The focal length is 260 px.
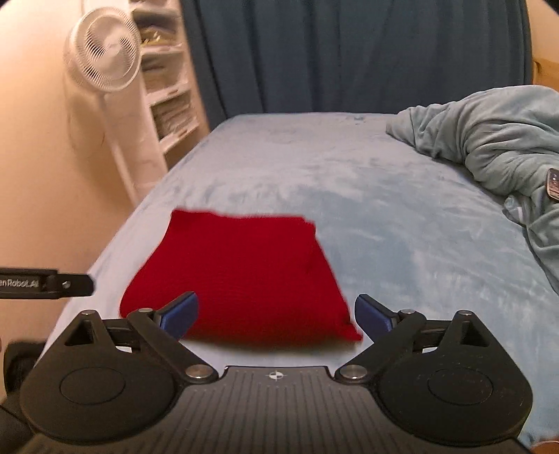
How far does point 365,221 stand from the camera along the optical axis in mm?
515

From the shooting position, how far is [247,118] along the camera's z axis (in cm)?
128.7

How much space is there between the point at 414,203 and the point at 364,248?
0.708 feet

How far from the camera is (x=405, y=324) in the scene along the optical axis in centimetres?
8.0

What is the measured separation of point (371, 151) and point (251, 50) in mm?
851

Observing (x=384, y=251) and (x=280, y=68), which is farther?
(x=280, y=68)

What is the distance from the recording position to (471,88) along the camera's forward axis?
99.1 cm

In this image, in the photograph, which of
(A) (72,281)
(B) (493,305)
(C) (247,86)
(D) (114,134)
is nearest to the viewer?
(A) (72,281)

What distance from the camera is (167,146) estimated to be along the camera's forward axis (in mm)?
1091

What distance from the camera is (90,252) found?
904 mm

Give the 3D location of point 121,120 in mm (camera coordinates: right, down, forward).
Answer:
(-674, -498, 914)

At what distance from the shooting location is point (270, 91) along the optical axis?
1.25m

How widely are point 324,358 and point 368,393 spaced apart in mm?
275

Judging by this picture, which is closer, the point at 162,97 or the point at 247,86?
the point at 162,97

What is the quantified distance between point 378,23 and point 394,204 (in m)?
1.06

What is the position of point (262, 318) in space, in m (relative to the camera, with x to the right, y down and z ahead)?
(-0.017, 0.094, 0.285)

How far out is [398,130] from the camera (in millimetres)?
902

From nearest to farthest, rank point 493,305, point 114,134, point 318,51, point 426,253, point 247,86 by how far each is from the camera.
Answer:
point 493,305 → point 426,253 → point 114,134 → point 318,51 → point 247,86

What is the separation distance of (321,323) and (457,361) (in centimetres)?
22.7

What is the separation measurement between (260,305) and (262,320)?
17mm

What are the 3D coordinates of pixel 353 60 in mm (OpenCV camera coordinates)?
(389, -899, 1092)

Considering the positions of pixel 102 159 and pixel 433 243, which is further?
pixel 102 159

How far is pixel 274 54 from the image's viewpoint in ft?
3.64
